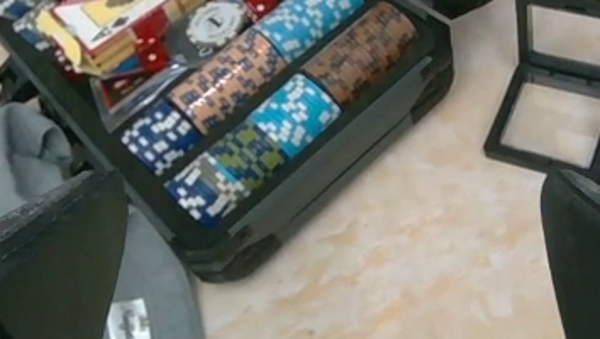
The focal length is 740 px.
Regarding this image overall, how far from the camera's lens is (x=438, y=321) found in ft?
1.327

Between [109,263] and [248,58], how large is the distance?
0.319m

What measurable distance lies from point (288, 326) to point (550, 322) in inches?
5.61

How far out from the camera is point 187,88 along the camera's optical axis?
44.8 centimetres

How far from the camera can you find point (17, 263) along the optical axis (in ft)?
0.341

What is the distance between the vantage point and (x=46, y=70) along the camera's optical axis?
0.515m

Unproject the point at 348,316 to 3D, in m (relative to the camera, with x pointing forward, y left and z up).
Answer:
(0.420, -0.028, -0.081)

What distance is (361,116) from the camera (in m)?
0.423

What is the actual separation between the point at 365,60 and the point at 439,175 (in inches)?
3.35

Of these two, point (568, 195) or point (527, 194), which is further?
point (527, 194)

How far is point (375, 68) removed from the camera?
1.423ft

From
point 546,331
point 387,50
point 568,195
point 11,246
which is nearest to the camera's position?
point 11,246

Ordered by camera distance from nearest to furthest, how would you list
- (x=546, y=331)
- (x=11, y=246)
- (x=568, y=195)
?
(x=11, y=246)
(x=568, y=195)
(x=546, y=331)

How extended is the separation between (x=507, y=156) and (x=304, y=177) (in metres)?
0.124

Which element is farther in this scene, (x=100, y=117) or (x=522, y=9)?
(x=100, y=117)

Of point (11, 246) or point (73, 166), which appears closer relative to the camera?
point (11, 246)

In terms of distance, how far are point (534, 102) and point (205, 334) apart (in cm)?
24.5

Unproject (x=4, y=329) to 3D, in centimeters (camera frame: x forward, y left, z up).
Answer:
(10.2, 3.9, -2.1)

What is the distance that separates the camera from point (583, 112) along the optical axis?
443 millimetres

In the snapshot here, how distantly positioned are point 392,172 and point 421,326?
3.91 inches

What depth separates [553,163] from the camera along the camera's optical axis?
1.394 feet

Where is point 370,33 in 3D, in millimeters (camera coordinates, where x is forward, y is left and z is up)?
(436, -43, 83)

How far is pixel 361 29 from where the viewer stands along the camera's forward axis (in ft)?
1.444
